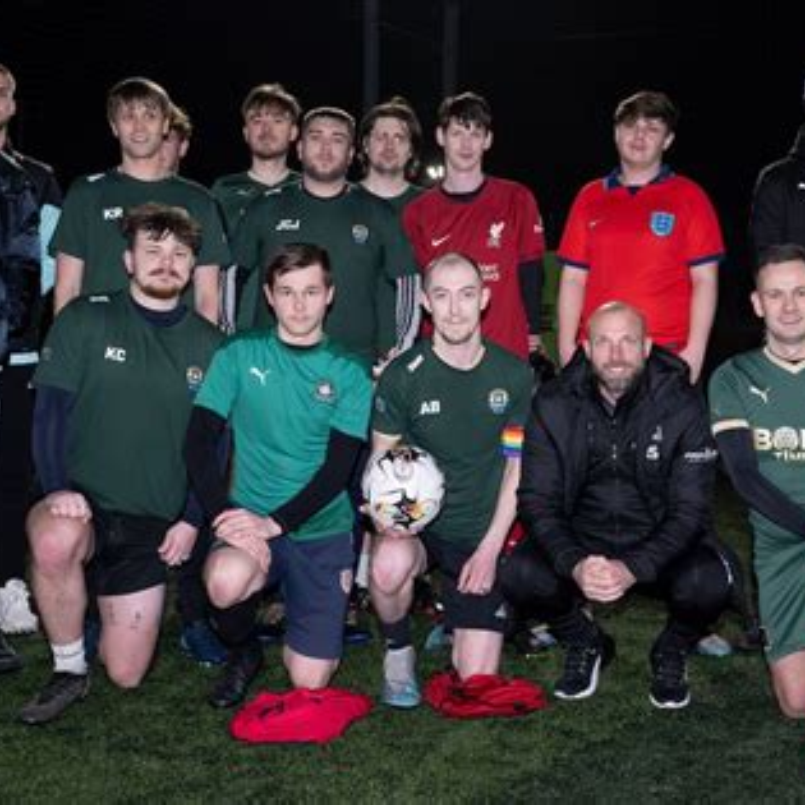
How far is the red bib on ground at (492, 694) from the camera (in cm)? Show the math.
Edges: (423, 693), (547, 700)
Physical size ≈ 38.9 cm
Apparent size = √((547 - 423)² + (700 - 693)²) = 124 px
Focal length ≈ 1210 px
Distance from the camera = focal length · physical size / apparent size = 1210 · 38.9 / 124 = 379.6 cm
